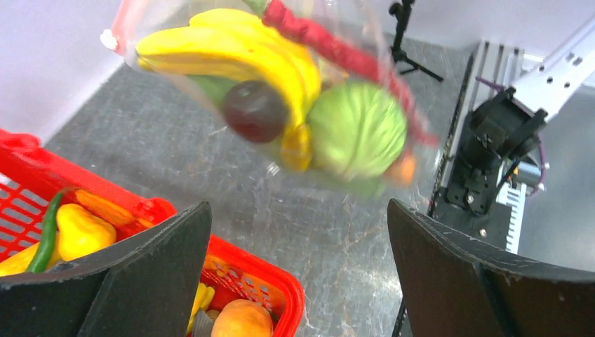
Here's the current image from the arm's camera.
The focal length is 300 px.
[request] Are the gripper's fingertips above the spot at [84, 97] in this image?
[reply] No.
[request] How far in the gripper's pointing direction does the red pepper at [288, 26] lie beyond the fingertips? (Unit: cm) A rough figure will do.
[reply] Roughly 20 cm ahead of the tips.
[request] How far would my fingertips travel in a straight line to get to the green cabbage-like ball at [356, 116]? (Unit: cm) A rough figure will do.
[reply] About 16 cm.
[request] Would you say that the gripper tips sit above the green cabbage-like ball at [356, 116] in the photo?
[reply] No.
